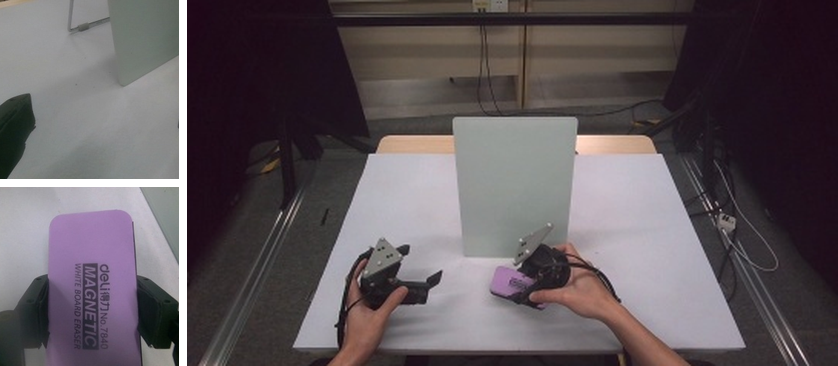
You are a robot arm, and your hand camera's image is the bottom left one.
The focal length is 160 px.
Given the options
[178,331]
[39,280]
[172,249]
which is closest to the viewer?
[178,331]

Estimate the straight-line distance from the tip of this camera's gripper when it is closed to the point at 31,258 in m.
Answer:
0.064

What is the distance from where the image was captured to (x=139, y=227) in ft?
0.494

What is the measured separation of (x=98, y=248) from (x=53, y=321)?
43mm

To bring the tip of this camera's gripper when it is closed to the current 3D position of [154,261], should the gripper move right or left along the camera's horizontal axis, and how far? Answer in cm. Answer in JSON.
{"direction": "right", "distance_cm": 5.5}

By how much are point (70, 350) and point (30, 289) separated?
3.5cm

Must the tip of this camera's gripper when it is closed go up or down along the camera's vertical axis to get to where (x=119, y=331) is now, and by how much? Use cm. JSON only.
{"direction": "down", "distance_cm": 1.9}

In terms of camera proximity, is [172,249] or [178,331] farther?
[172,249]

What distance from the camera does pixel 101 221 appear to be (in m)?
0.086

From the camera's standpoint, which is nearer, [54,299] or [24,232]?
[54,299]

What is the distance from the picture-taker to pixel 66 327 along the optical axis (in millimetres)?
77

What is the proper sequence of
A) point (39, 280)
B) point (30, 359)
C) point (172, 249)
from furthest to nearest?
point (172, 249) → point (30, 359) → point (39, 280)

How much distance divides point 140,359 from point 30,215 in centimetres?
15.2

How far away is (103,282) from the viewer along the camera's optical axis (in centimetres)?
8.0

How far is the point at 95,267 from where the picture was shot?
0.269 feet

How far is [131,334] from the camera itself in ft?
0.245

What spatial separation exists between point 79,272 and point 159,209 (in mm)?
109

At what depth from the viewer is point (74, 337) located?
0.076 m

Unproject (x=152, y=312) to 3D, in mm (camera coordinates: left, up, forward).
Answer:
(-26, -15, 71)

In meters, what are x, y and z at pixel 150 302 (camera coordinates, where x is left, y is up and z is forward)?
(-0.026, -0.011, 0.072)

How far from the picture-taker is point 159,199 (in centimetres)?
14.6

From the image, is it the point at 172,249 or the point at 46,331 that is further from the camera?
the point at 172,249

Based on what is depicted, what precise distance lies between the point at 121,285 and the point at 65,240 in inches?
1.46

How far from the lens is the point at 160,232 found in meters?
0.149

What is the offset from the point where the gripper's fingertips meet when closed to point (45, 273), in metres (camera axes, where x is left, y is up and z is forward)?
(0.038, 0.009, 0.026)

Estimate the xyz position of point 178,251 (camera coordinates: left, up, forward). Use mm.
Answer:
(-72, 20, 138)

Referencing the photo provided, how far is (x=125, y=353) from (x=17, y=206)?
164mm
